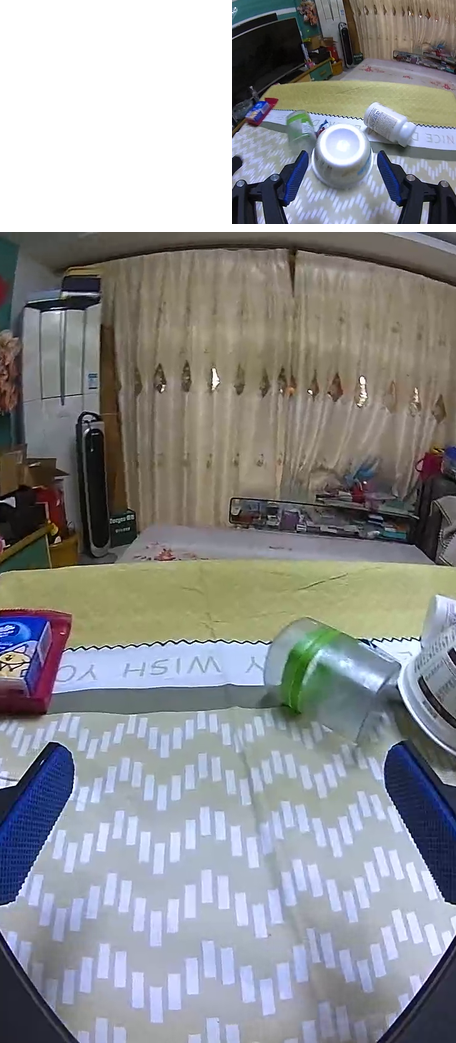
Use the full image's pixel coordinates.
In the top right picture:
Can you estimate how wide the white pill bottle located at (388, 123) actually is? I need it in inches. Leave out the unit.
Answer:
1.8
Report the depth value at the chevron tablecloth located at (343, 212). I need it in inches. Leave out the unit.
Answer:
5.4
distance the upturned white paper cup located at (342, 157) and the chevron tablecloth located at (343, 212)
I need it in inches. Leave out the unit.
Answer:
3.2
